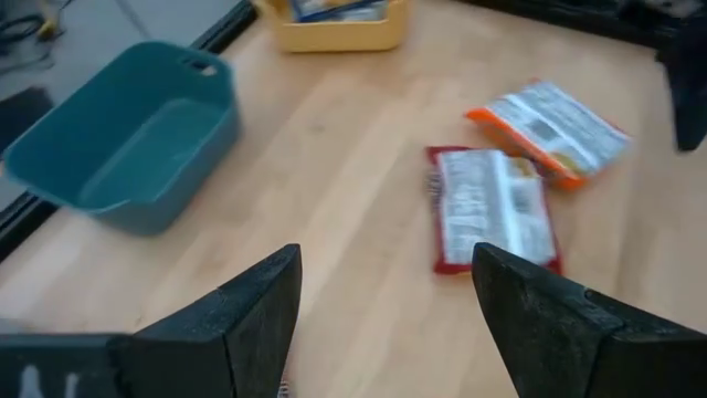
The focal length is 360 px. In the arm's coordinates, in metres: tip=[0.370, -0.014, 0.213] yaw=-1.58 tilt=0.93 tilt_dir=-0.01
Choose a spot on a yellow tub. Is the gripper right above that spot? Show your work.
Yellow tub: pixel (349, 34)
Where the gripper would land: (370, 371)
Error right in the image ≈ -0.021 m
Error up in the image ≈ 0.389 m
Image right, in the arm's axes = (cos(yaw), sin(yaw)) = (cos(-1.58), sin(-1.58)) = (-0.009, -1.000)
Image up, in the arm's axes = (-sin(yaw), cos(yaw)) = (1.000, -0.009)
Move = error right × image right + error up × image up = -0.021 × (-0.009, -1.000) + 0.389 × (1.000, -0.009) = (0.389, 0.017) m
New position = tip + move = (0.370, -0.014) + (0.389, 0.017) = (0.759, 0.003) m
Distance to move = √(0.389² + 0.017²) = 0.389 m
Lined up (within 0.02 m)? 0.389 ≥ 0.02, so no
